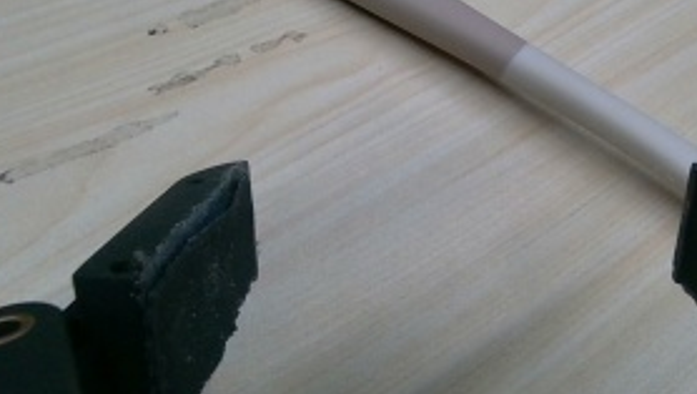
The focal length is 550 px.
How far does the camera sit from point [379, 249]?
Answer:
Approx. 14.6 cm
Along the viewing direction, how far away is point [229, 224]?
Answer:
Approx. 8.9 cm
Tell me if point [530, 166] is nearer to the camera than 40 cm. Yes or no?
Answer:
Yes
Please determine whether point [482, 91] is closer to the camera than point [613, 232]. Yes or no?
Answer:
No
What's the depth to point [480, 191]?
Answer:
Approx. 15.4 cm
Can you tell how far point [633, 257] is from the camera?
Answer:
Approx. 14.4 cm
